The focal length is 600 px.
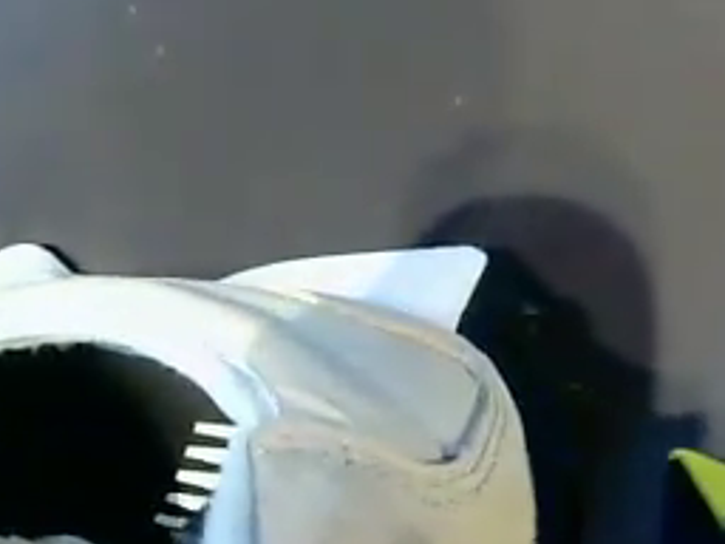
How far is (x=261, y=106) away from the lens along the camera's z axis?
0.557 ft

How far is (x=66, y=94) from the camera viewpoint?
7.58 inches

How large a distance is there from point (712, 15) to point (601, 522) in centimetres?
14.7

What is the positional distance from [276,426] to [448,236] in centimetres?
9.9

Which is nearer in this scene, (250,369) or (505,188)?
(250,369)

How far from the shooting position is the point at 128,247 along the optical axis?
0.184m

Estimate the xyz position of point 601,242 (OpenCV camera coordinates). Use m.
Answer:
(0.061, -0.007, 0.144)

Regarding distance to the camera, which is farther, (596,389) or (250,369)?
(596,389)

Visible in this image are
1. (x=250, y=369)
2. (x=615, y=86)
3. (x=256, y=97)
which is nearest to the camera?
(x=250, y=369)

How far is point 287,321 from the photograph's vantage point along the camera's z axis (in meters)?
0.087

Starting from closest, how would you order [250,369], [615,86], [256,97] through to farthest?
[250,369], [615,86], [256,97]

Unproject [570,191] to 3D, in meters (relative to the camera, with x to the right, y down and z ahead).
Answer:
(0.053, -0.021, 0.146)

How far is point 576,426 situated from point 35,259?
18.0 cm

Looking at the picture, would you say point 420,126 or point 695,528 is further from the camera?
point 420,126

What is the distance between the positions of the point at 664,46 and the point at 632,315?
2.94 inches

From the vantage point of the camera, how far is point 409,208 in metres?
0.158

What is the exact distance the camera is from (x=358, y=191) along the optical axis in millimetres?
162

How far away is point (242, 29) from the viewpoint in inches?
6.77

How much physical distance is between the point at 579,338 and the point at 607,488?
1.71 inches

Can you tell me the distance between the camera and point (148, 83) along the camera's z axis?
182mm

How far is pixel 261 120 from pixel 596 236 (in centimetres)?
10.0

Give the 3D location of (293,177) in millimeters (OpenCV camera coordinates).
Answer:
(-20, -26, 167)

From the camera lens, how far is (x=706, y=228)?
13.6cm
